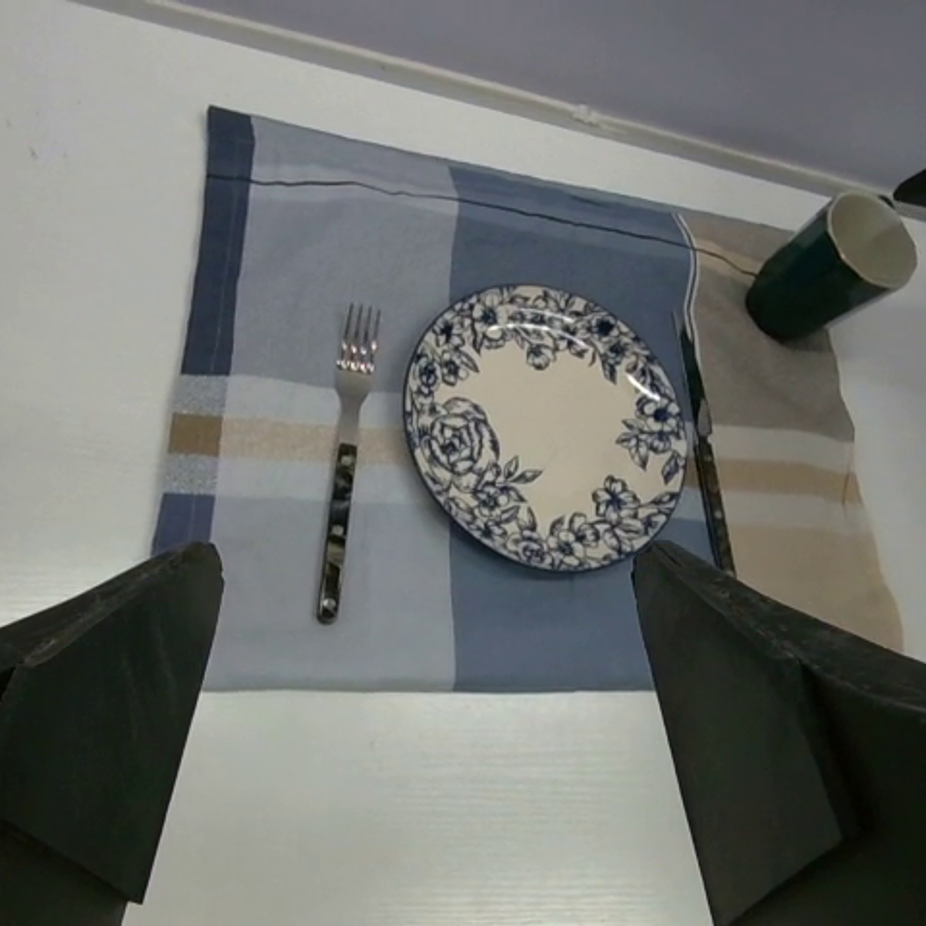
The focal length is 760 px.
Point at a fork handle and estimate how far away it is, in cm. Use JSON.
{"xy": [346, 454], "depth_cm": 48.8}
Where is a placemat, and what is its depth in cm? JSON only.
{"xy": [321, 222], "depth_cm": 53.6}
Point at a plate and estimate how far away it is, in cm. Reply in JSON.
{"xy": [543, 419], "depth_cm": 54.3}
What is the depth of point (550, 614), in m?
0.501
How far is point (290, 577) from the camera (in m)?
0.457
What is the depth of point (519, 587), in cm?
50.1
